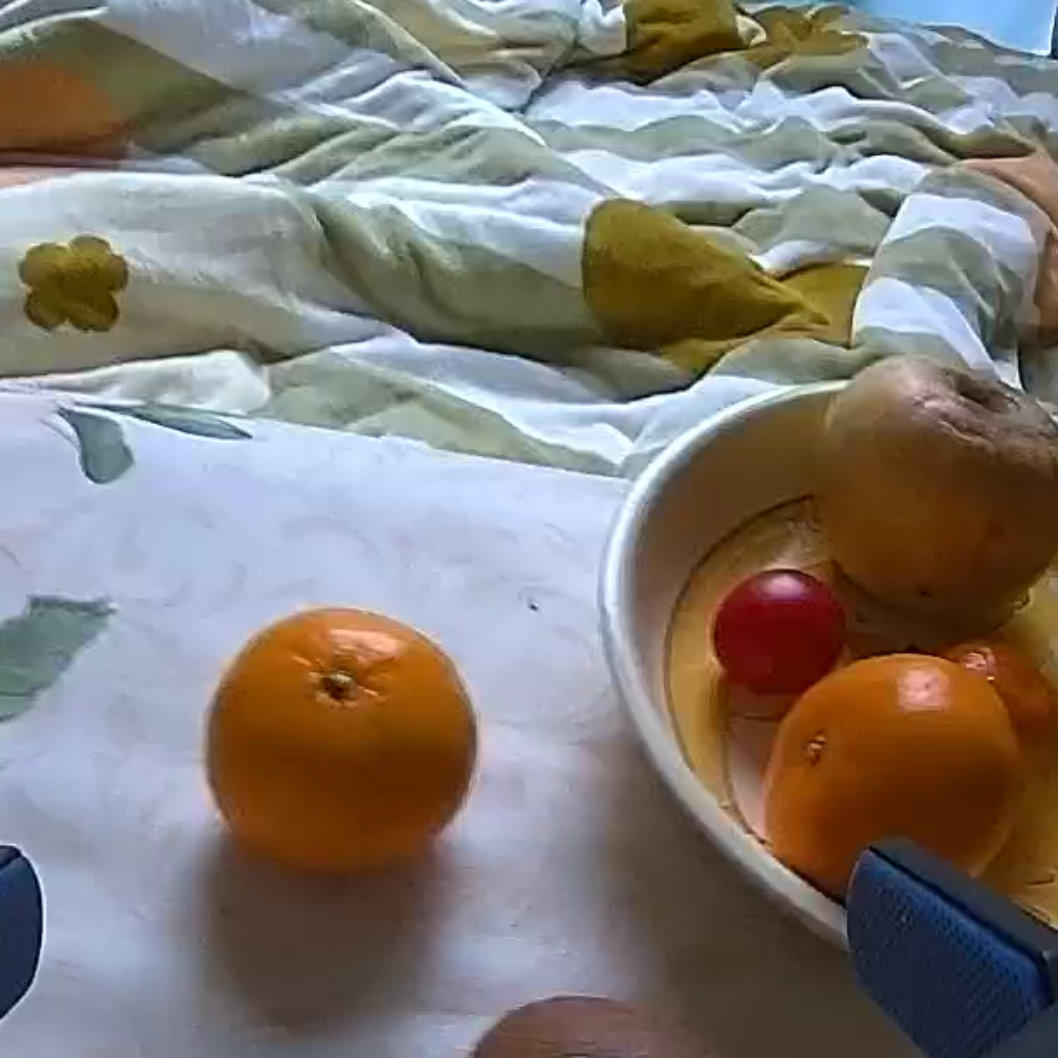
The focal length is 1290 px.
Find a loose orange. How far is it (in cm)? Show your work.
Pixel: (343, 735)
Endpoints: (204, 742), (478, 742)
Apparent size = 478 - 204 = 274 px
Physical size ≈ 5.7 cm
Distance = focal length * physical size / apparent size = 1290 * 5.7 / 274 = 26.8 cm
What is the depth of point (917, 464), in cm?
29.8
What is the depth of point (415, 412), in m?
0.685
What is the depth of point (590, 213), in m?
0.744
